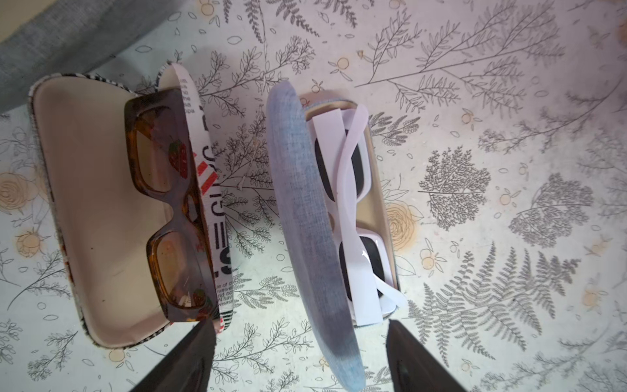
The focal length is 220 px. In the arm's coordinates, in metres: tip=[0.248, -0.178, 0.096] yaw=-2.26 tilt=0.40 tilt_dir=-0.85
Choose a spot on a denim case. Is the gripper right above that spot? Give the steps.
Denim case: at (305, 221)
Going straight down, the gripper lands at: (306, 324)
Error right in the picture: about -0.001 m
Error up in the picture: about 0.043 m
Picture right, in the arm's axes = (cos(yaw), sin(yaw)) = (cos(-2.26), sin(-2.26)) = (-0.636, -0.772)
Picture up, in the arm's axes = (-sin(yaw), cos(yaw)) = (0.772, -0.636)
Move = error right * picture right + error up * picture up = -0.001 * (-0.636, -0.772) + 0.043 * (0.772, -0.636) = (0.034, -0.027) m
Target = tip + move = (0.248, -0.178) + (0.034, -0.027) = (0.282, -0.205) m
Distance to move = sqrt(0.034^2 + (-0.027)^2) = 0.043 m
Lined up (within 0.02 m)? 0.043 >= 0.02, so no
